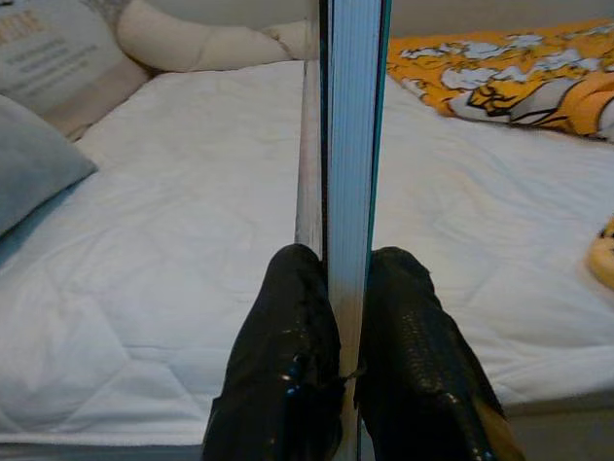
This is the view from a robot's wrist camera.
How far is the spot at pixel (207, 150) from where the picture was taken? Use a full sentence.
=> In this image, the depth of the spot at pixel (207, 150) is roughly 28.5 in.
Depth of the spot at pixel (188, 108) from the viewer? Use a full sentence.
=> In this image, the depth of the spot at pixel (188, 108) is roughly 36.4 in.
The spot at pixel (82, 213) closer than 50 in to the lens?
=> yes
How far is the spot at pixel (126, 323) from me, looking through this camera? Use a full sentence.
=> Seen from the camera, the spot at pixel (126, 323) lies at a depth of 15.6 in.
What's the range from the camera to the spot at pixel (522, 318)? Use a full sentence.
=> The distance from the camera to the spot at pixel (522, 318) is 14.8 in.
